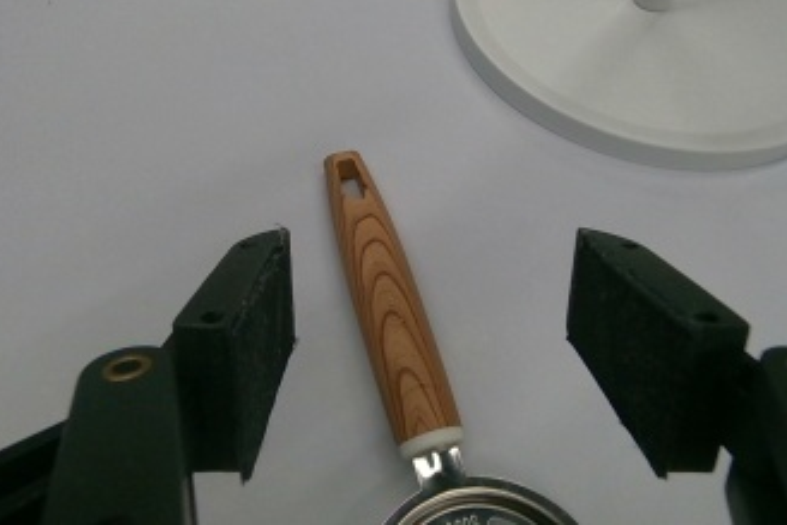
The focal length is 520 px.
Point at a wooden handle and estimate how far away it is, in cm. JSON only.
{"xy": [409, 375], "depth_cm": 16.4}
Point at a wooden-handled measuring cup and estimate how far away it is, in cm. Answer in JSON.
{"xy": [459, 499], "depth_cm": 15.1}
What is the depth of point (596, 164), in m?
0.232
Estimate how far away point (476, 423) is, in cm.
17.5
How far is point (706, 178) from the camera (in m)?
0.229
